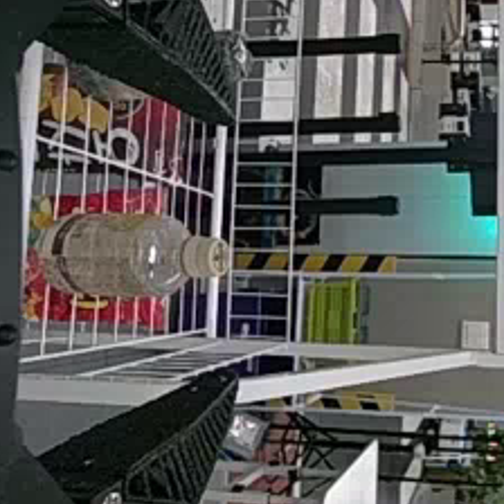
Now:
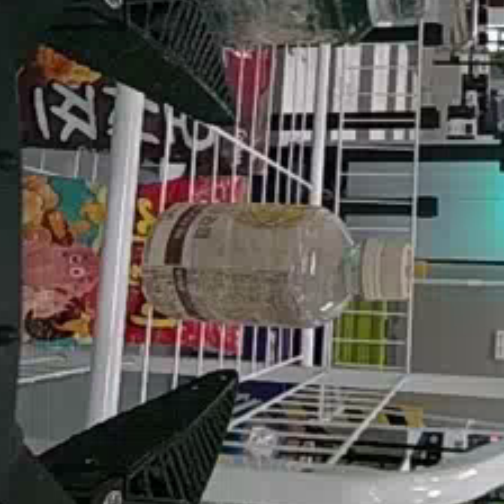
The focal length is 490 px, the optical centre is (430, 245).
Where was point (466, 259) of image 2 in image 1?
[435, 254]
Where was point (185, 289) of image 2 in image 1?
[66, 271]
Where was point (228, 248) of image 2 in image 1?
[92, 244]
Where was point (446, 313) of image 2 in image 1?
[416, 306]
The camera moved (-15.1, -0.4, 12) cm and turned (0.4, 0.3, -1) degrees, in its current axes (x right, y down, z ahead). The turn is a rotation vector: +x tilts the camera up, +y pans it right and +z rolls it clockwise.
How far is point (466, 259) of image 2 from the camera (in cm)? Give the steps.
Same point in image 1: (435, 254)
Lens distortion: small
Without the rotation = (435, 254) rotated by (-0.4, -0.3, 1) degrees = (432, 257)
Parallax in x = 432 - 466 = -34 px
Pixels from centre = 432 - 430 = 2 px
Depth = (focal length * move right - pixels from centre * move ahead) / parallax = (490 * (-15.1) - 2 * 12) / (-34) = (-7399 - 24) / (-34) = -7423 / (-34) = 218.3 cm
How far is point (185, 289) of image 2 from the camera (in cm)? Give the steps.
Same point in image 1: (66, 271)
Lens distortion: small
Without the rotation = (66, 271) rotated by (-0.4, -0.3, 1) degrees = (61, 268)
Parallax in x = 61 - 185 = -124 px
Pixels from centre = 61 - 430 = -369 px
Depth = (focal length * move right - pixels from centre * move ahead) / parallax = (490 * (-15.1) - (-369) * 12) / (-124) = (-7399 - (-4428)) / (-124) = -2971 / (-124) = 24.0 cm
